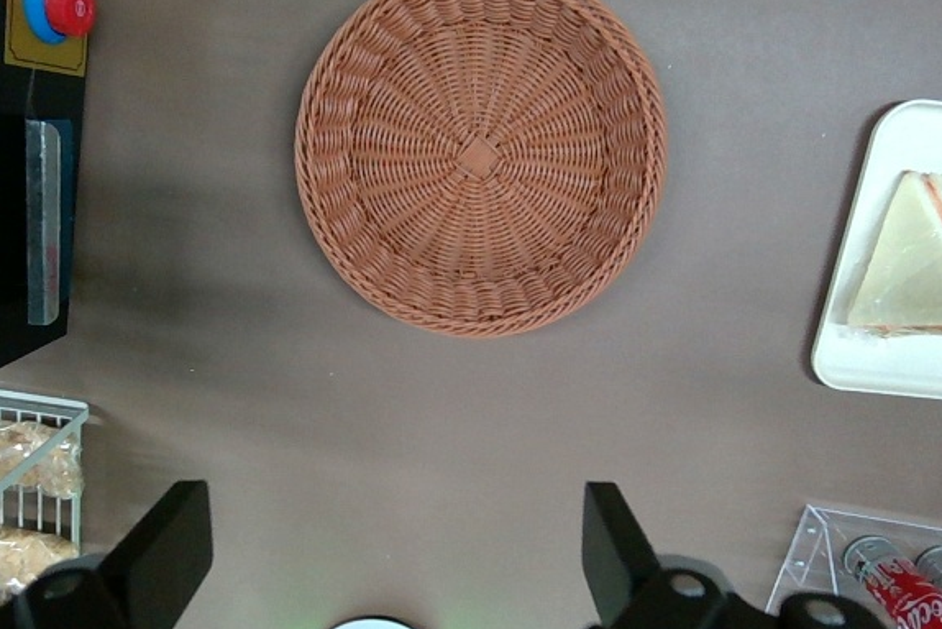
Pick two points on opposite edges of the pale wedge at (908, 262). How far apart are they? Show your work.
Physical size ≈ 13.8 cm
Edge pixels: (908, 173), (908, 329)
Size in pixels = 329 - 173 = 156 px
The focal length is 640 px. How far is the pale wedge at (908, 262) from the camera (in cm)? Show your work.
Distance = focal length * physical size / size in pixels = 640 * 13.8 / 156 = 56.6 cm
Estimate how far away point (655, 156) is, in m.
0.50
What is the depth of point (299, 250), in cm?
58.1
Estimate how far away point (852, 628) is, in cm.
9.2
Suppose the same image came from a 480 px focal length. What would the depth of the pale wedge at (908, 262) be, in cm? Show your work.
Distance = focal length * physical size / size in pixels = 480 * 13.8 / 156 = 42.5 cm
